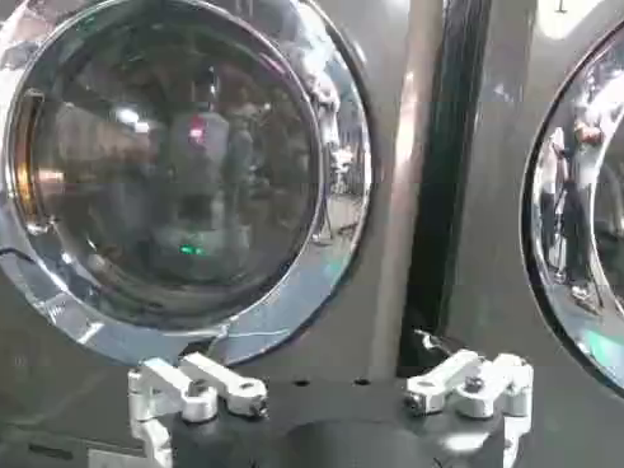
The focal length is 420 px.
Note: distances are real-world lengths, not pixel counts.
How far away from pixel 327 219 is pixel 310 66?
0.199 m

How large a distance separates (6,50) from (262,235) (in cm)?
41.3

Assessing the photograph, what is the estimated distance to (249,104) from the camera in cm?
61.4

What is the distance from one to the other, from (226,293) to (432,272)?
321mm

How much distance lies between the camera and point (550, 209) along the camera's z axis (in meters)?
0.559

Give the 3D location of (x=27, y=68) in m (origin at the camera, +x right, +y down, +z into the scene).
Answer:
(-0.374, -0.217, 0.545)

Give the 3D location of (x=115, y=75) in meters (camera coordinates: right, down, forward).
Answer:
(-0.283, -0.227, 0.600)

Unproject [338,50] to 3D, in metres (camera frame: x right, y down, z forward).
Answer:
(0.034, -0.237, 0.548)

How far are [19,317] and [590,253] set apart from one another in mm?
834

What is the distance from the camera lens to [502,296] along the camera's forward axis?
586mm

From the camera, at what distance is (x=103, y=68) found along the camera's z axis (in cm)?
59.1

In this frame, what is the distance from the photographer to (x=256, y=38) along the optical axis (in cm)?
54.7

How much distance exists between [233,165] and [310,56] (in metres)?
0.195

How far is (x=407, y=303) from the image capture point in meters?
0.652

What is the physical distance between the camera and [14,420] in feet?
2.185

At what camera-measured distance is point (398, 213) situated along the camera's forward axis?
604 millimetres

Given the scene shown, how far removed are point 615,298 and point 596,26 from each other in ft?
1.146

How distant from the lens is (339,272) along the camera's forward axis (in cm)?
58.7
